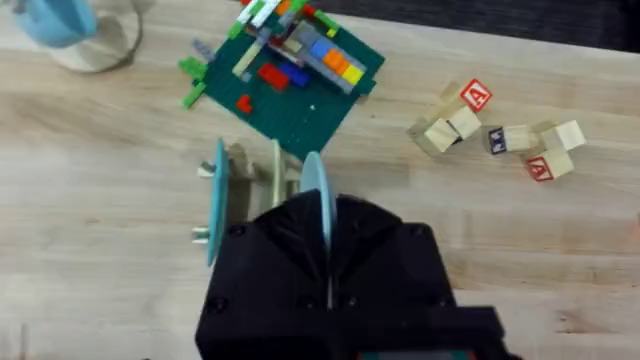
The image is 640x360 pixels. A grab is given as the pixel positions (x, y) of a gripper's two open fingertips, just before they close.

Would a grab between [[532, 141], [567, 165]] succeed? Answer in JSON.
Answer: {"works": true}

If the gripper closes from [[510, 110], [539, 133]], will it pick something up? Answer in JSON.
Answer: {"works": false, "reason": "finger_hits_object"}

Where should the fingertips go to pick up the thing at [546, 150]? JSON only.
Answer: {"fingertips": [[542, 121], [565, 179]]}

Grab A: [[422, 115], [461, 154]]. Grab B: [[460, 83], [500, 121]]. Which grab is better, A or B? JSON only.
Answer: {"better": "A", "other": "off_balance"}

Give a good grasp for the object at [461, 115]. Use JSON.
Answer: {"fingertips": [[435, 106], [471, 142]]}

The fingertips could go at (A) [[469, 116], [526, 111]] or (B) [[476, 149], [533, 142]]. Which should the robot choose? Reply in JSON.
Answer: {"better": "B", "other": "misses"}

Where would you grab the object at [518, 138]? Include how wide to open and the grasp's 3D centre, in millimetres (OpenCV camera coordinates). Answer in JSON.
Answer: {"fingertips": [[499, 119], [508, 166]], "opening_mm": 57, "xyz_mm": [215, -39, 439]}

